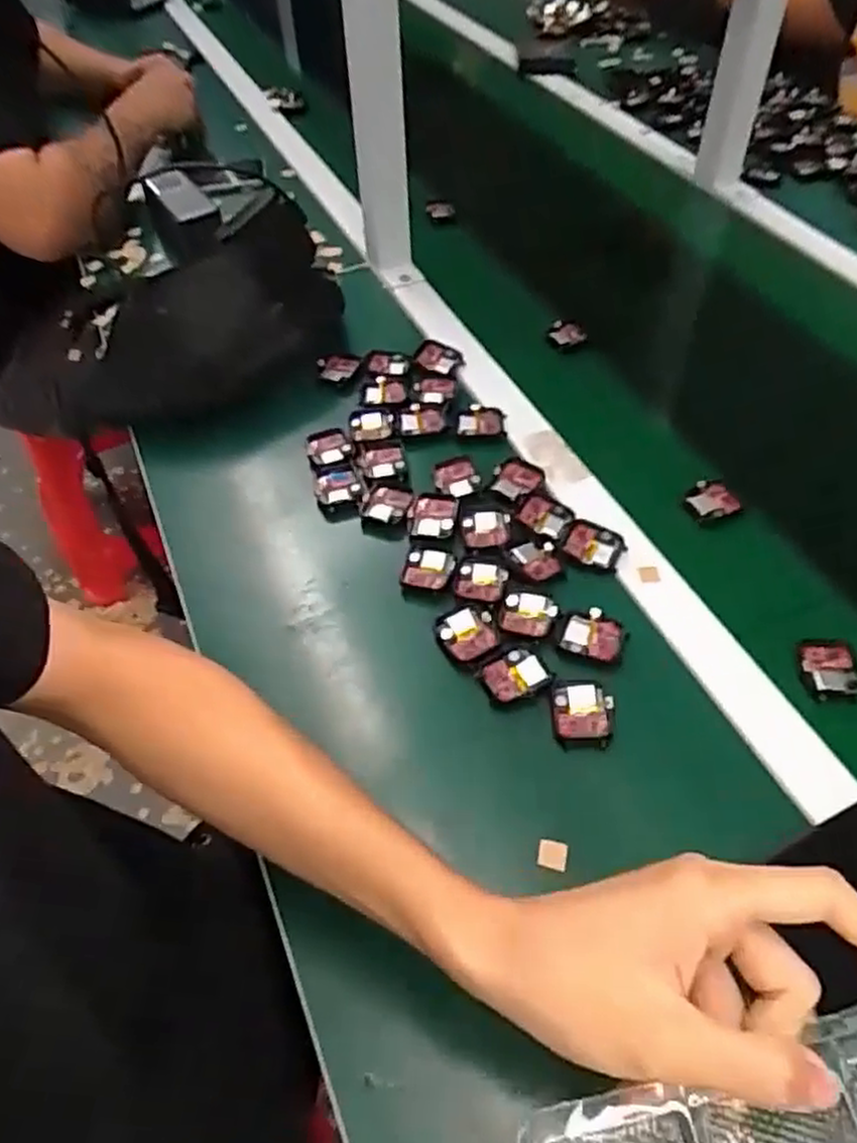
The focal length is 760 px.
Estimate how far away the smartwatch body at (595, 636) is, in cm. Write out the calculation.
Endpoints: (556, 637), (626, 637)
Actual size ≈ 4.7 cm
Apparent size = 626 - 556 = 70 px
Depth = focal length × actual size / apparent size = 760 × 4.7 / 70 = 51.0 cm
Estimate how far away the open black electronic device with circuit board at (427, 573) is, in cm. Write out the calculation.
Endpoints: (401, 570), (453, 570)
Actual size ≈ 3.8 cm
Apparent size = 453 - 401 = 52 px
Depth = focal length × actual size / apparent size = 760 × 3.8 / 52 = 55.5 cm
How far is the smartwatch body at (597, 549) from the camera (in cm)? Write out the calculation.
Endpoints: (564, 534), (619, 559)
Actual size ≈ 4.5 cm
Apparent size = √((619 - 564)² + (559 - 534)²) = 60 px
Depth = focal length × actual size / apparent size = 760 × 4.5 / 60 = 57.0 cm
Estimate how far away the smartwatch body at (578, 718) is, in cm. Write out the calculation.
Endpoints: (551, 714), (614, 714)
Actual size ≈ 4.0 cm
Apparent size = 614 - 551 = 63 px
Depth = focal length × actual size / apparent size = 760 × 4.0 / 63 = 48.3 cm
